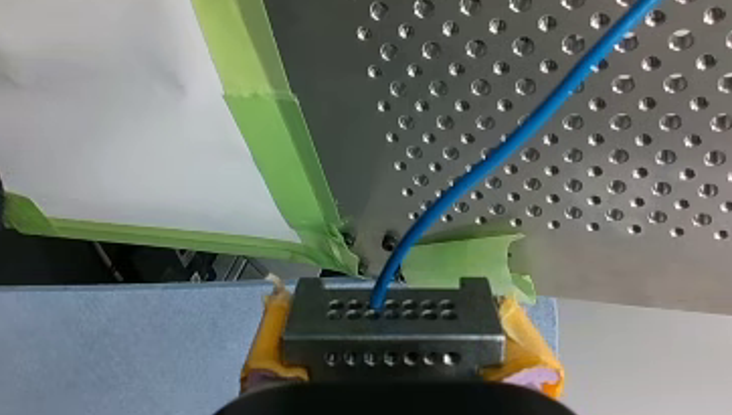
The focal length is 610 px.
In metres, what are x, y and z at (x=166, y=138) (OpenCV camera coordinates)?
(-0.123, -0.042, 0.383)

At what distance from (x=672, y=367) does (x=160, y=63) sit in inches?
18.95

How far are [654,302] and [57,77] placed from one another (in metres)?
0.38

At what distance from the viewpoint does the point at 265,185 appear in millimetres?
386

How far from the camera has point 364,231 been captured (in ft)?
1.28

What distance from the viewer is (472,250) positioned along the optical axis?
0.36 meters

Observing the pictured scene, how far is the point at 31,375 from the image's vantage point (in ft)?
1.77

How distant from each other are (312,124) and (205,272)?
2.051ft

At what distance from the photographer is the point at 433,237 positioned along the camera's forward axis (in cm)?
37.2

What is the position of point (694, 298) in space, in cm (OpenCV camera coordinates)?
(18.6, 5.2, 34.0)

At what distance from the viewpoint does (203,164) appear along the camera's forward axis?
0.39 metres

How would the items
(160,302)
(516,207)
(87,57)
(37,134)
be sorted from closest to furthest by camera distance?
(516,207), (87,57), (37,134), (160,302)

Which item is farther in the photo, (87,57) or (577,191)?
(87,57)

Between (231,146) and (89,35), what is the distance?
0.09 m

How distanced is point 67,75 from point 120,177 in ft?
0.27

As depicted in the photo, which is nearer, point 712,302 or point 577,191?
point 577,191

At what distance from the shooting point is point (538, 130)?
0.29m

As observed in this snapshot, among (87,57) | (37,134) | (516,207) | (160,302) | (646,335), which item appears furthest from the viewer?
(646,335)

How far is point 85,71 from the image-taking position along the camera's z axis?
0.36 metres

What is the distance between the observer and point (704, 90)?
0.25 metres

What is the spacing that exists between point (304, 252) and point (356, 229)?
0.06 m

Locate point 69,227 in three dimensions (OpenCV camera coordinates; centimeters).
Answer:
(-24.6, 1.7, 51.4)
